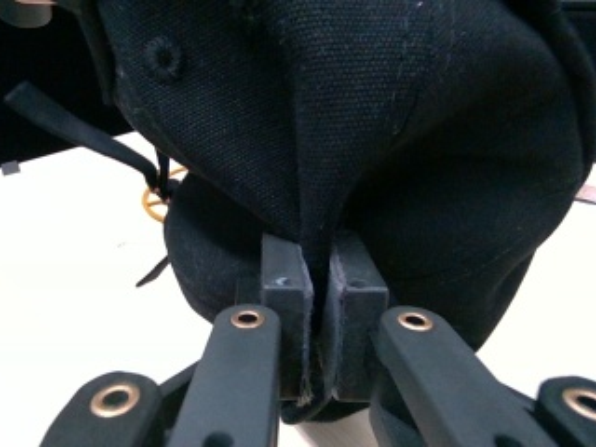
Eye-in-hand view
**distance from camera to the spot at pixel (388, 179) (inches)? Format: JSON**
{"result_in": 3.7}

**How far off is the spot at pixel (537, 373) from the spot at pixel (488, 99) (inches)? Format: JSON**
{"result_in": 8.3}

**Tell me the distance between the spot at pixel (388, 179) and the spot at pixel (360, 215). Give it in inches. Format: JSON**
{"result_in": 0.4}

